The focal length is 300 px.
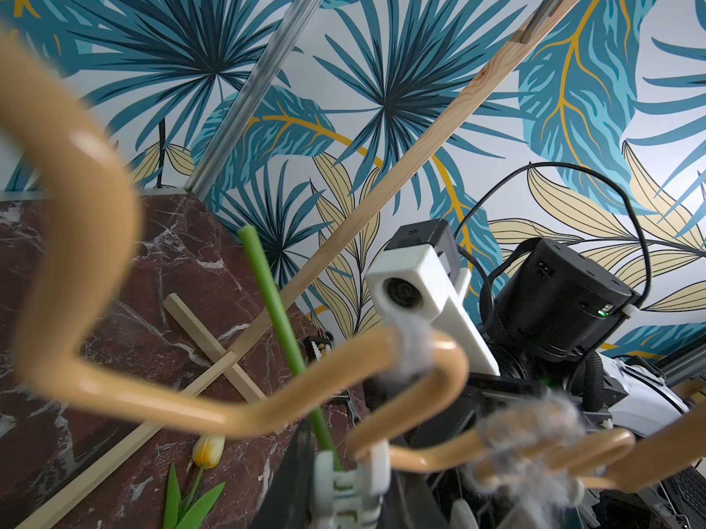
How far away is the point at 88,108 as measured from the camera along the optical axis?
443mm

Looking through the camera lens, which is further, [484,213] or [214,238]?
[214,238]

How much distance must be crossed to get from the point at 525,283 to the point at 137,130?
0.661 meters

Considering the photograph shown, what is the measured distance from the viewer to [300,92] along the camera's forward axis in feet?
2.213

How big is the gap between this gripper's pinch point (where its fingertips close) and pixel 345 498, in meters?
0.025

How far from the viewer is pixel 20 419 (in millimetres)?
282

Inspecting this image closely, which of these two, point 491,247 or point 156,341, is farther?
point 491,247

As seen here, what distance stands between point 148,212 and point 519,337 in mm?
662

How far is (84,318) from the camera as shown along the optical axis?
0.047m

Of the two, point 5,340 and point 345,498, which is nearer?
point 345,498

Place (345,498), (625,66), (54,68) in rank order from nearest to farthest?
(345,498)
(54,68)
(625,66)

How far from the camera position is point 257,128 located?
719 mm

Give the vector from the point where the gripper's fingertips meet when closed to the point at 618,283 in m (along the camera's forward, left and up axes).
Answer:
(0.102, -0.175, 0.039)

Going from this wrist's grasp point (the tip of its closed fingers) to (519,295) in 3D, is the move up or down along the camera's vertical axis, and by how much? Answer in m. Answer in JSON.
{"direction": "up", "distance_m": 0.030}

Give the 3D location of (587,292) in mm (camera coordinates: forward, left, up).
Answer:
(183, -142, -16)

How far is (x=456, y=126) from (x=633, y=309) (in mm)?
217

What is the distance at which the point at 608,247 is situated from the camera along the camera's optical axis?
60.0 centimetres

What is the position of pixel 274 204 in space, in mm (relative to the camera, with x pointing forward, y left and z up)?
(756, 203, 144)

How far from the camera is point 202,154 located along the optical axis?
725 mm

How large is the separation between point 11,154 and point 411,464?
62.4 cm

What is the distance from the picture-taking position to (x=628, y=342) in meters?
0.640

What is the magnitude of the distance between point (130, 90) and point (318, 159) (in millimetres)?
362

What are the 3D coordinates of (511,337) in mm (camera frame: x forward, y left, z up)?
(210, -110, -47)

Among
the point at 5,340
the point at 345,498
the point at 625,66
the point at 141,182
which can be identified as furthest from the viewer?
the point at 141,182

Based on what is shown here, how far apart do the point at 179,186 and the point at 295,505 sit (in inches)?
33.26

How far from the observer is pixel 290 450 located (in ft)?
0.256

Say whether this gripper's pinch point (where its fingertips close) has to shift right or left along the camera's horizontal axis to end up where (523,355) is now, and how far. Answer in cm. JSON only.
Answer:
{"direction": "right", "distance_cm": 12.1}
